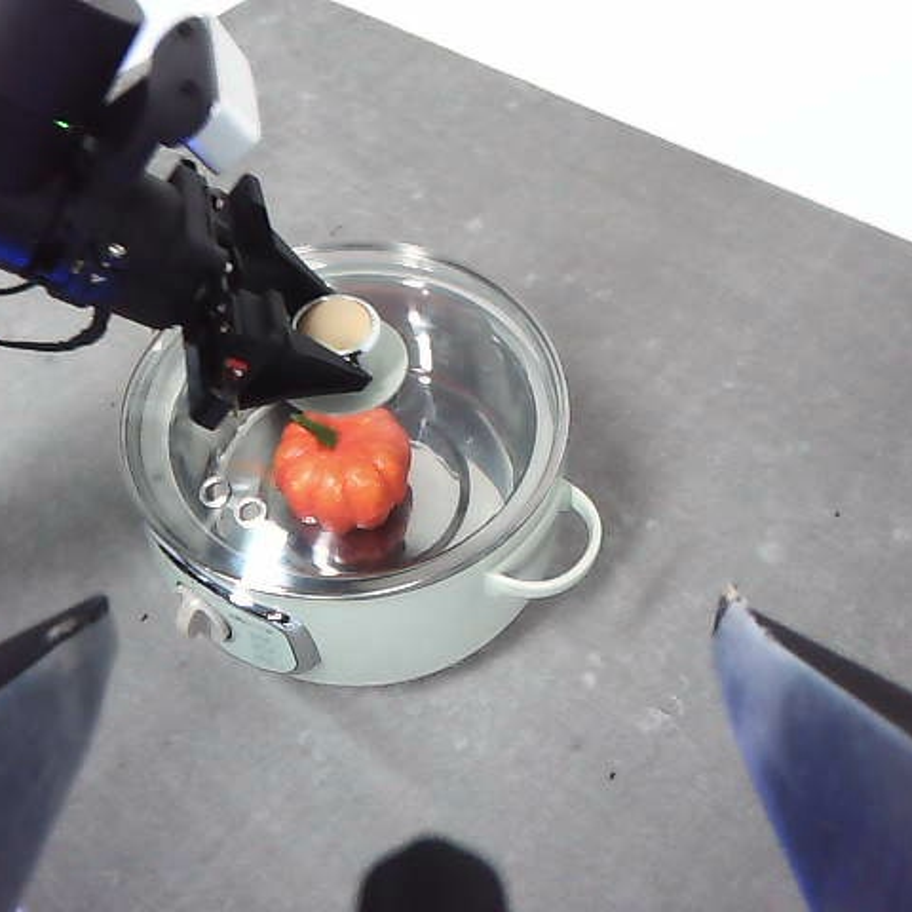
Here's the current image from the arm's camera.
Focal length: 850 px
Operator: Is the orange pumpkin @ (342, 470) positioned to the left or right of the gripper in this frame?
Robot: Left.
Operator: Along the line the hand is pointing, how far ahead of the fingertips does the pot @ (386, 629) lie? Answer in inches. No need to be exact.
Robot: Approx. 10 in.
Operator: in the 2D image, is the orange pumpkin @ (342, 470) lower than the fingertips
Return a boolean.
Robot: False.
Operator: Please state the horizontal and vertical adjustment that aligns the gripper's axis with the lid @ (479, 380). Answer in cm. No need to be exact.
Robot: 4 cm to the right, 8 cm down.
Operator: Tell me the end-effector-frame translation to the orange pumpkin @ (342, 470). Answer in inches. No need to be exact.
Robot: 2 in to the left, 4 in down, 13 in forward.
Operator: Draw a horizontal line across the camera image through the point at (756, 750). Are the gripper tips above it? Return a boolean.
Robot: True.
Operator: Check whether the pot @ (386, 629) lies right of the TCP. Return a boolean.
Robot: False
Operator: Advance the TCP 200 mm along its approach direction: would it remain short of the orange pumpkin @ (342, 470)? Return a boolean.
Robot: True
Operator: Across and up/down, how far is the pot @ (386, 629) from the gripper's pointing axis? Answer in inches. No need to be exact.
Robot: 1 in to the left, 7 in down.
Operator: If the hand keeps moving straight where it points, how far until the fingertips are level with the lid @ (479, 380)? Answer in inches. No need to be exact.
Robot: Approx. 16 in.
